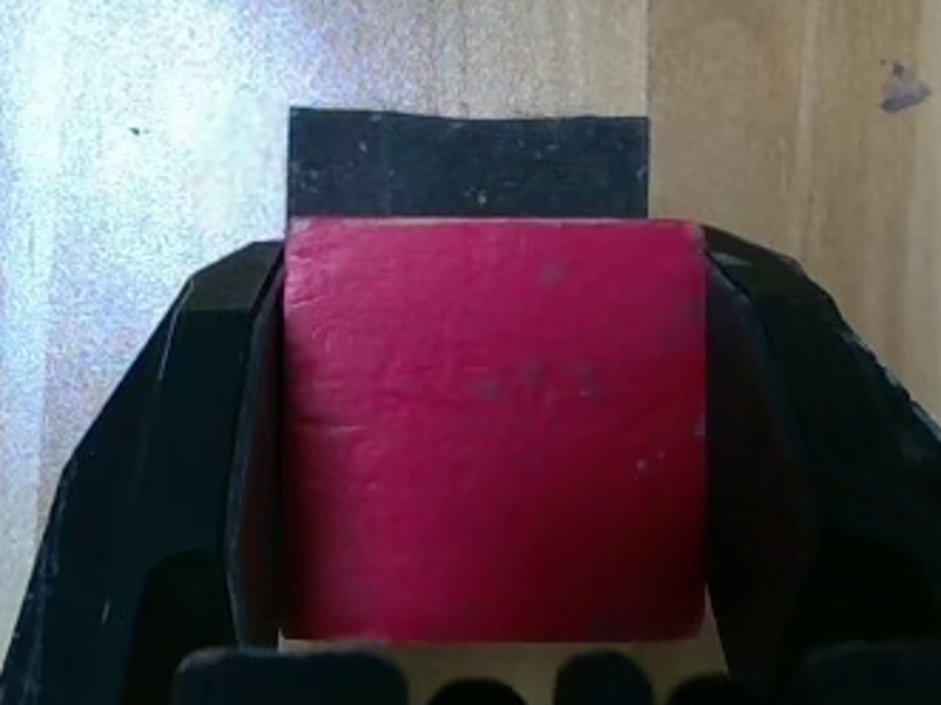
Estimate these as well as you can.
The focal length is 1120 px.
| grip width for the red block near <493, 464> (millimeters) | 39 |
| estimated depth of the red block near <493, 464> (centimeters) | 11 |
